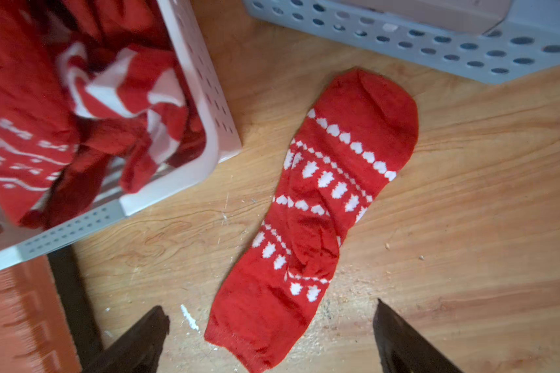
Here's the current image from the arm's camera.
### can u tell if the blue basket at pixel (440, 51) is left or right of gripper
Right

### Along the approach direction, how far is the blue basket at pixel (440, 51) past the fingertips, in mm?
99 mm

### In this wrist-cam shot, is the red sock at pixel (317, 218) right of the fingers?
Yep

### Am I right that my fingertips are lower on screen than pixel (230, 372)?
Nope

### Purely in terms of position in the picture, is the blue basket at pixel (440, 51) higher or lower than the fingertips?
Higher

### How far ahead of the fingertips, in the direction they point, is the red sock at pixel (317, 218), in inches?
3.3 in

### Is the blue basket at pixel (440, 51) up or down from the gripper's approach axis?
Up

